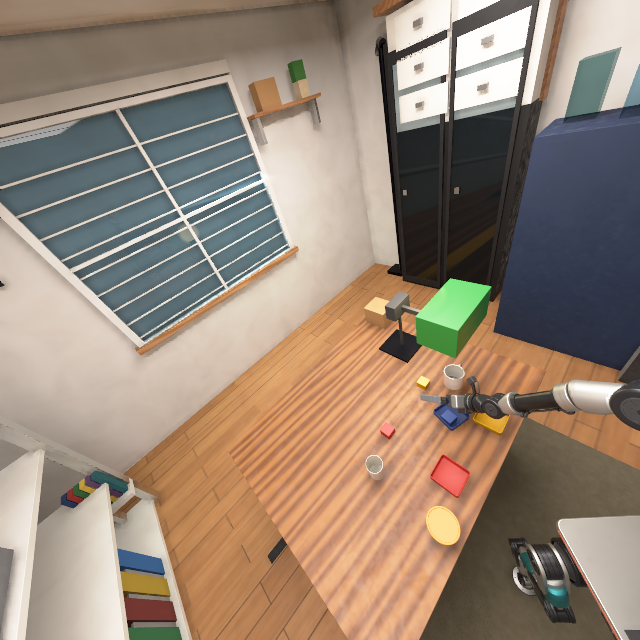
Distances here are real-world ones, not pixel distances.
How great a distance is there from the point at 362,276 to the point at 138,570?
3.457 m

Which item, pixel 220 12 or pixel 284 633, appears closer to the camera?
pixel 284 633

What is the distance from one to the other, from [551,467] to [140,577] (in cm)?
243.8

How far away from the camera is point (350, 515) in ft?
3.246

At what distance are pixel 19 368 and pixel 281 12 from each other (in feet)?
10.590

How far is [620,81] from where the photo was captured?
1.493m

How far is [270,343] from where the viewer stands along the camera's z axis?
297.1 centimetres

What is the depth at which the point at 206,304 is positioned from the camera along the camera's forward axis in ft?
7.443

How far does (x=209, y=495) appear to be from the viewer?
192.9 centimetres

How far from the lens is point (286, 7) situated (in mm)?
2002

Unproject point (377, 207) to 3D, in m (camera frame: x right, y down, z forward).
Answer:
(0.738, -1.444, 3.222)

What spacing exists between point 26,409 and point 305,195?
2837 millimetres

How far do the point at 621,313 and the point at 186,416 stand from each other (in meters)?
3.540

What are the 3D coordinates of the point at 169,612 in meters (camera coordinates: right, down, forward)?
(-0.831, 1.615, 1.386)

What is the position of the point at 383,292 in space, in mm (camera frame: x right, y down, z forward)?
(818, -354, 3235)

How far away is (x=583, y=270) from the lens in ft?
5.217

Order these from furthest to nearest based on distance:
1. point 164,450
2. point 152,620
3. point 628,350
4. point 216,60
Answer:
point 164,450, point 216,60, point 628,350, point 152,620

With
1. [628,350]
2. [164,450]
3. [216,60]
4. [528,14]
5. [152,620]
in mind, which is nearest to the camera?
[152,620]

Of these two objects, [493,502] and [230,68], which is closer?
[493,502]

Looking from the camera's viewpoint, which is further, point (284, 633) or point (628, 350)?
point (628, 350)

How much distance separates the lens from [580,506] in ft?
4.402

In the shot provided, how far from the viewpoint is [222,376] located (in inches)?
105.20

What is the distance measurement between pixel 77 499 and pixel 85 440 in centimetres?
58.3
